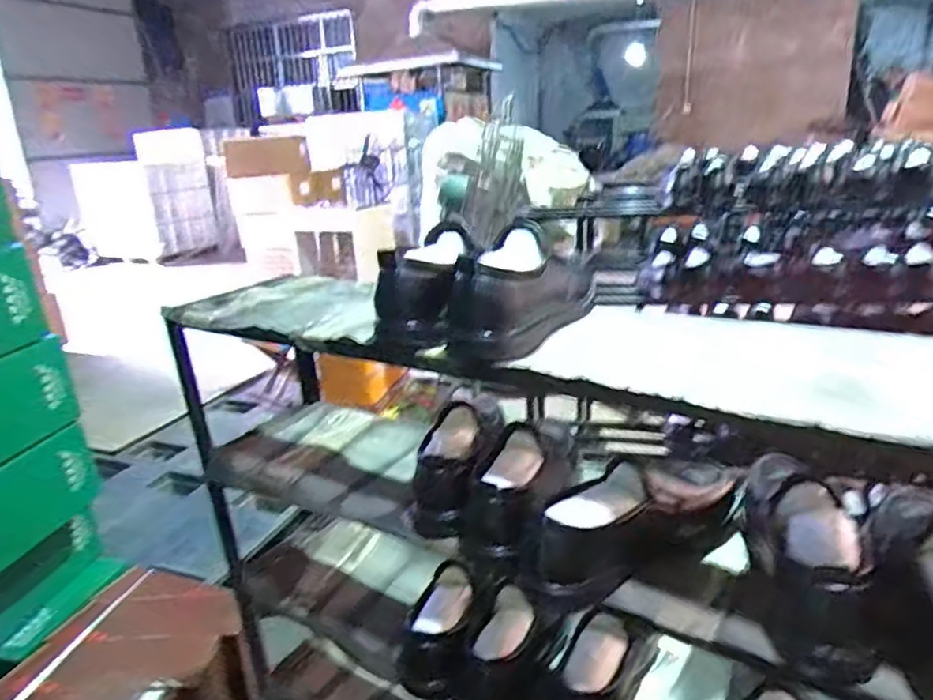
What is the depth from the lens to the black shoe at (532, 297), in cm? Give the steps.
Opposite edges: (451, 290), (595, 290)
True size across the line of sight ≈ 15.3 cm
Apparent size = 595 - 451 = 144 px
Focal length ≈ 630 px
Depth = focal length · true size / apparent size = 630 · 15.3 / 144 = 66.9 cm
